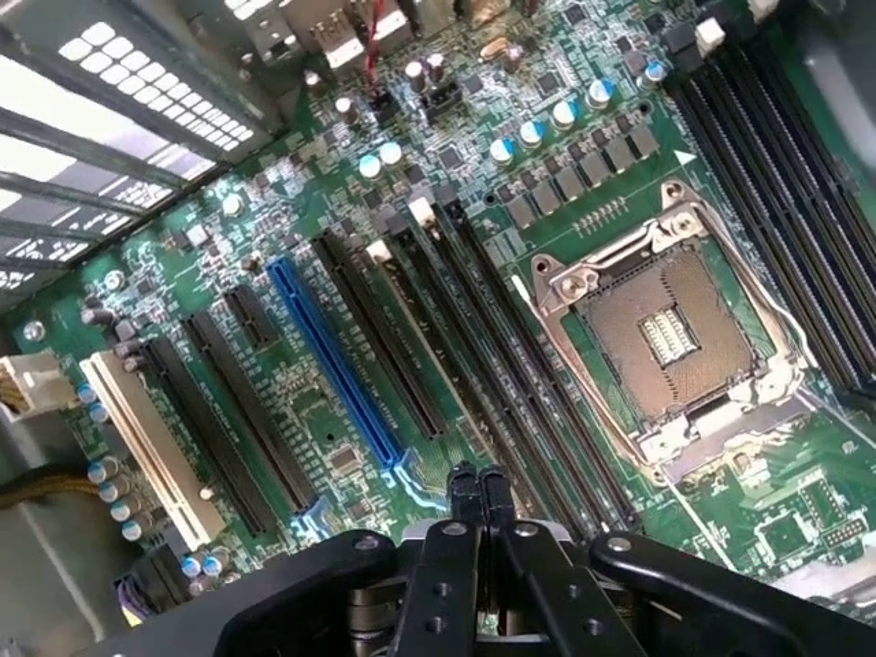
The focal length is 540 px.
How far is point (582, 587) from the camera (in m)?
0.086
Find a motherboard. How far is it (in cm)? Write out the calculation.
Position in the image: (490, 256)
Endpoints: (55, 282), (865, 314)
Span in the image = √((865 − 55)² + (314 − 282)²) = 811 px
Actual span ≈ 31.8 cm
Depth = focal length × actual span ÷ span in the image = 540 × 31.8 ÷ 811 = 21.2 cm
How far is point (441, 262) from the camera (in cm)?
20.9
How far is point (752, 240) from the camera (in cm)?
20.0
